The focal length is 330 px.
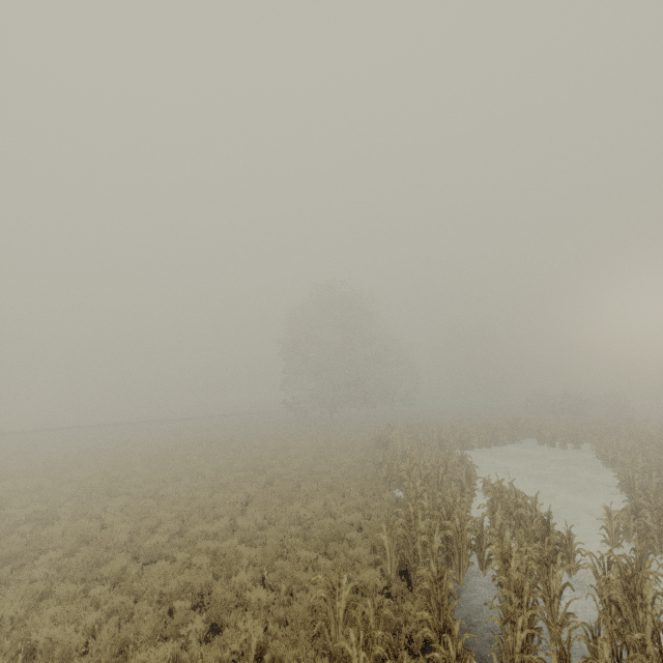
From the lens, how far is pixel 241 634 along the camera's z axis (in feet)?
19.9

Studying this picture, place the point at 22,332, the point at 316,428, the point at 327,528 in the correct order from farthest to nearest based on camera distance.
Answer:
the point at 22,332
the point at 316,428
the point at 327,528

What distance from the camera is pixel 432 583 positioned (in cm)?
673

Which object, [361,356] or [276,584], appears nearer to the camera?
[276,584]

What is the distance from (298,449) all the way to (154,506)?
1162cm

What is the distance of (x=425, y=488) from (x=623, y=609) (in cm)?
619

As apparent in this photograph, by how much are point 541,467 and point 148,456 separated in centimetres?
2600

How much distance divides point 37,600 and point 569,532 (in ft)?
44.5

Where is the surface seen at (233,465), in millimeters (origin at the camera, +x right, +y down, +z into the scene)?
(-5592, 7664, 18938)

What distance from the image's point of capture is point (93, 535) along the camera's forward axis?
35.6 feet

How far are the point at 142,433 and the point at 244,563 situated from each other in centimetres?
2795

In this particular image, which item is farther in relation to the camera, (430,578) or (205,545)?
(205,545)

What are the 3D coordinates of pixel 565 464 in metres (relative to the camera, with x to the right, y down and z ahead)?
(16.19, 9.22, 22.97)

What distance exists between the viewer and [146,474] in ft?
56.2

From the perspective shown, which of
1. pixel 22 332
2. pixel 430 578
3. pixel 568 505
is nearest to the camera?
pixel 430 578

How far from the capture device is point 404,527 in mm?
9438

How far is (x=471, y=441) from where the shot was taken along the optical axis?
82.9 ft

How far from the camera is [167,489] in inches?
578

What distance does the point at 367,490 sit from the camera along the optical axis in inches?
591

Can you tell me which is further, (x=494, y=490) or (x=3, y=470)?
(x=3, y=470)
